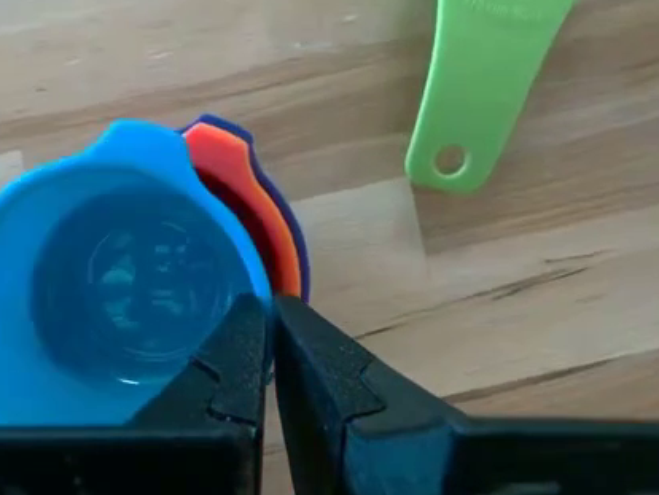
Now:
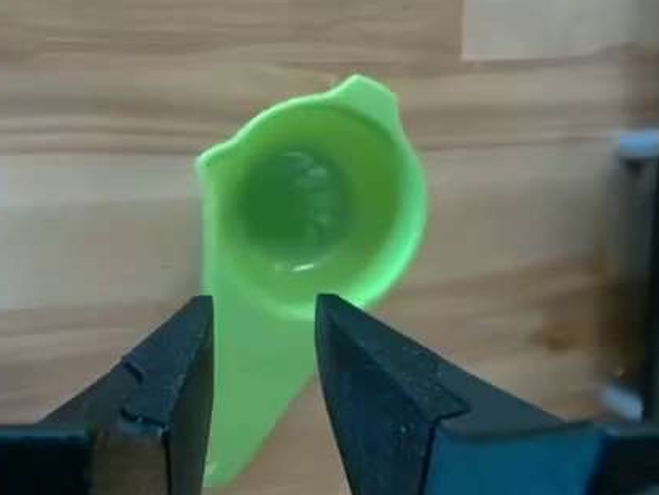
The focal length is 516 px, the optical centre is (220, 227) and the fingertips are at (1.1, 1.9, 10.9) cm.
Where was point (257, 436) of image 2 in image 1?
[510, 115]
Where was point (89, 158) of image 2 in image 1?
out of view
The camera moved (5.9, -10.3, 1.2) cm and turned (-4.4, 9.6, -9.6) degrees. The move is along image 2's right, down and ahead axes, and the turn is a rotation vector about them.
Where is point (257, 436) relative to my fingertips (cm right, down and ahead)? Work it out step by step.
Same point in image 1: (510, 115)
Lens distortion: small
Without the rotation = (510, 115) rotated by (4.4, -9.6, 9.6) degrees = (425, 124)
Parallax in y = 124 - 436 = -312 px
Pixels from centre = 124 - 227 = -103 px
Depth = (focal length * move down - pixels from centre * move ahead) / parallax = (516 * (-10.3) - (-103) * 1.2) / (-312) = (-5314.8 - (-123.6)) / (-312) = -5191.2 / (-312) = 16.6 cm
Right of the camera = (x - centre x) * depth / focal length = (257 - 220) * 16.6 / 516 = 1.2 cm
Down from the camera = (y - centre y) * depth / focal length = (436 - 227) * 16.6 / 516 = 6.7 cm
From the fingertips = (right, down, depth) - fingertips = (1.2, 6.7, 16.6) - (1.1, 1.9, 10.9) = (0.1, 4.8, 5.7) cm
Between the fingers? no
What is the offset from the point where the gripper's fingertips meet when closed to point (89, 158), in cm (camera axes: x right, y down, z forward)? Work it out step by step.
Same point in image 1: out of view, so can't triangulate
Depth ≈ 17.4 cm
Right of the camera = (x - centre x) * depth / focal length = (89 - 220) * 17.4 / 516 = -4.4 cm
Down from the camera = (y - centre y) * depth / focal length = (158 - 227) * 17.4 / 516 = -2.3 cm
From the fingertips = (right, down, depth) - fingertips = (-4.4, -2.3, 17.4) - (1.1, 1.9, 10.9) = (-5.5, -4.2, 6.5) cm
Between the fingers? no
